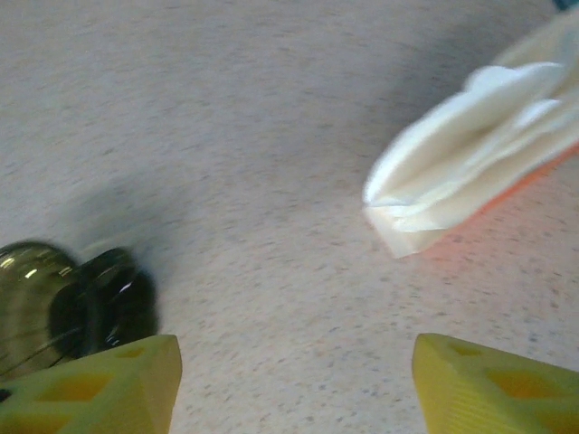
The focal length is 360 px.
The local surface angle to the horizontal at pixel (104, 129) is 0°.
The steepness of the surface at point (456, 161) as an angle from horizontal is 73°.
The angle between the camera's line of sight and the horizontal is 74°.
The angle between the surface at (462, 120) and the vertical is 17°.
